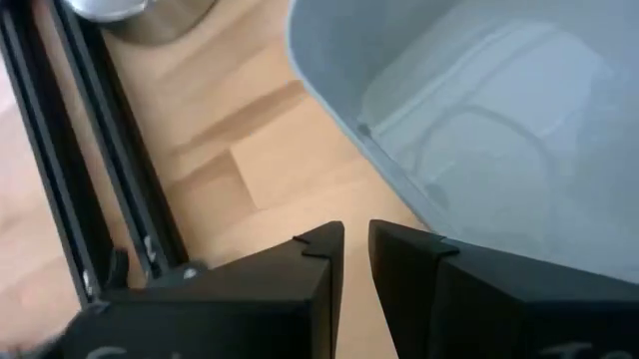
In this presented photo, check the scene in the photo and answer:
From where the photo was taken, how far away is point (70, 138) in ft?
0.749

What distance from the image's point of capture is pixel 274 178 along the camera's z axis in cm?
19.6

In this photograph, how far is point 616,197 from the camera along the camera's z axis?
14.2cm

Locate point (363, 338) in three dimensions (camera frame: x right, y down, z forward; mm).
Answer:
(22, 83, 170)

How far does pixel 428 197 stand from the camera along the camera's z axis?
0.549 ft

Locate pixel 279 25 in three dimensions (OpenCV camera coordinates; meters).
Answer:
(-0.028, -0.102, 0.208)

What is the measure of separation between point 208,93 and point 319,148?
0.091 meters

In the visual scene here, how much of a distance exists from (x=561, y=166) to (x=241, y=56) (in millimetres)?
194

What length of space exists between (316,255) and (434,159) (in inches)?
4.78

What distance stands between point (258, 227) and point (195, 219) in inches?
1.81

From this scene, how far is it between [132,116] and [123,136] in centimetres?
2.2

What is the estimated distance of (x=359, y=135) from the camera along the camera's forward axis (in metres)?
0.182

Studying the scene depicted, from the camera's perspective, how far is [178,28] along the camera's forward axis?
22.2cm

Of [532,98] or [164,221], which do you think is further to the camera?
[164,221]

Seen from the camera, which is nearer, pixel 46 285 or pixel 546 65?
pixel 546 65

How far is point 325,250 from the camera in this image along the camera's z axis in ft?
0.227

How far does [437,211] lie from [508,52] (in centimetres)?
8.9

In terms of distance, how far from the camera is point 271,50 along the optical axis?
0.682 ft

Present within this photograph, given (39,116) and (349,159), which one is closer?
(349,159)

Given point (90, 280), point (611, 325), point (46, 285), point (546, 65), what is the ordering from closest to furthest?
1. point (611, 325)
2. point (546, 65)
3. point (90, 280)
4. point (46, 285)

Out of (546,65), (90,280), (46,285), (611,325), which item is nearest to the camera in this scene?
(611,325)

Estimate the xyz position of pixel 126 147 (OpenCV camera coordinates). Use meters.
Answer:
(-0.129, -0.023, 0.212)

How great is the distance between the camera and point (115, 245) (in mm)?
205
